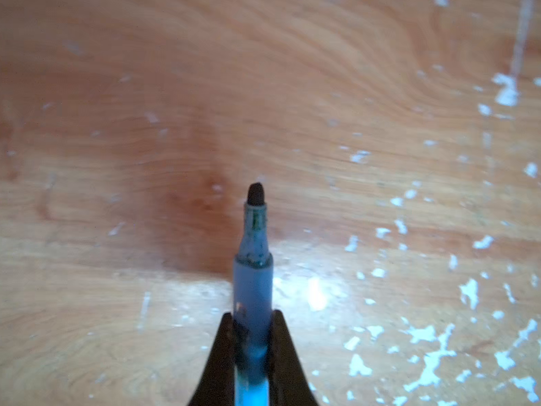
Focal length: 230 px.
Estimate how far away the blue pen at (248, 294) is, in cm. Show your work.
Actual size ≈ 1.4 cm
Opposite edges: (233, 294), (271, 294)
Size in pixels = 271 − 233 = 38 px
Distance = focal length × actual size ÷ size in pixels = 230 × 1.4 ÷ 38 = 8.5 cm
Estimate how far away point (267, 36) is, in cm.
10.3
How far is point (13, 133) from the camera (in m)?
0.101
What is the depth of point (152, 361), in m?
0.127
